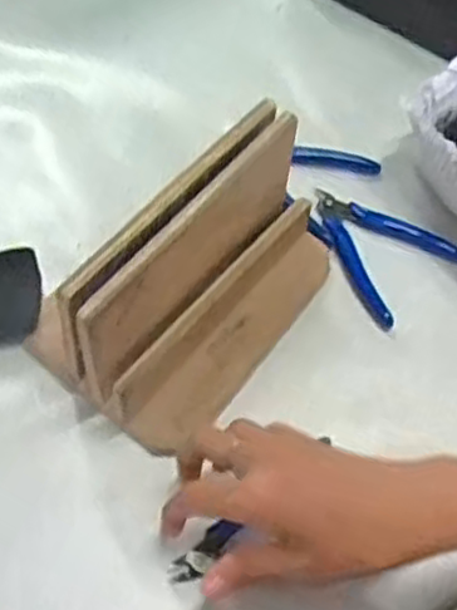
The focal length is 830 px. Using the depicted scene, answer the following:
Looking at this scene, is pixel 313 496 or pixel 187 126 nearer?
pixel 313 496

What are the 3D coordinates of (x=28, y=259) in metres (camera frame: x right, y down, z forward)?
(-0.137, -0.032, 0.569)

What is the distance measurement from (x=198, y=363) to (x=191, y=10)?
36.9 centimetres

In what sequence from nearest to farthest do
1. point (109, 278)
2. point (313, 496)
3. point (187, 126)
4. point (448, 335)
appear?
point (313, 496) → point (109, 278) → point (448, 335) → point (187, 126)

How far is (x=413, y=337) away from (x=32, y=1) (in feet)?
1.420

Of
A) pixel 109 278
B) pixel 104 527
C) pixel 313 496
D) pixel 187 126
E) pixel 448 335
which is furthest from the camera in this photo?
pixel 187 126

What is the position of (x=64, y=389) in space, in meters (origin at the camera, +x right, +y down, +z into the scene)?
(-0.108, 0.055, 0.550)

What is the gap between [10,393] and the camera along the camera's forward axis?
1.799ft

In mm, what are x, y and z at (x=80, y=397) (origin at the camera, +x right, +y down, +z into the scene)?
(-97, 60, 549)

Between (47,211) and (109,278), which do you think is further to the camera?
(47,211)

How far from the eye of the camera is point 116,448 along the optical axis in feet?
1.757

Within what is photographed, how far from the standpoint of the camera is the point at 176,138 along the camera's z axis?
0.676 metres

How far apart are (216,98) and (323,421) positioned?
11.95 inches

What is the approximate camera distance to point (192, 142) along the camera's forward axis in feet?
2.198

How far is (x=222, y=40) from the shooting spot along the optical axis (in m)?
0.739

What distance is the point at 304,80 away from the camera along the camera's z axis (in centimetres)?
71.0

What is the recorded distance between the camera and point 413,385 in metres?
0.570

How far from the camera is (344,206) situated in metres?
0.633

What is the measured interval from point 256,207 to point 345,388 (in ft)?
0.447

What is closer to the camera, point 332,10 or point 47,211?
point 47,211

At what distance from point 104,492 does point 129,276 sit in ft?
0.484

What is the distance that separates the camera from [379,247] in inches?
24.43

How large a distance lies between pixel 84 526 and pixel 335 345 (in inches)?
8.17
